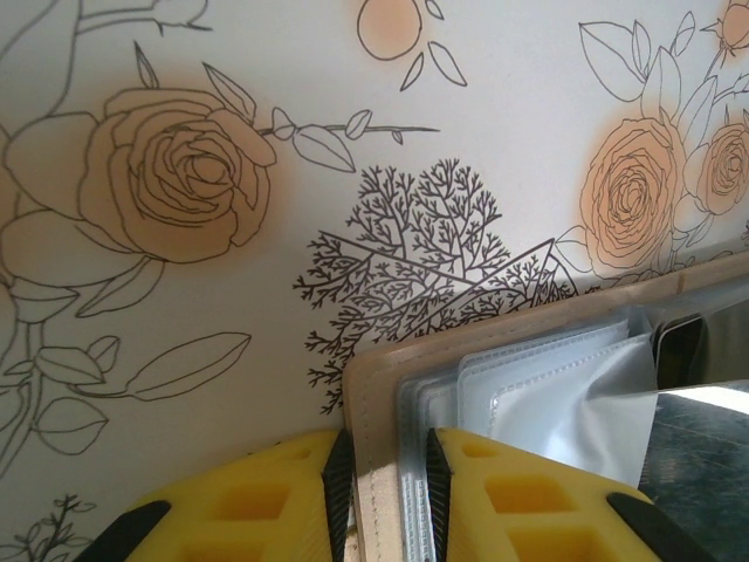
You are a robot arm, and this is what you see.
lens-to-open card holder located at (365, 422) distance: 9cm
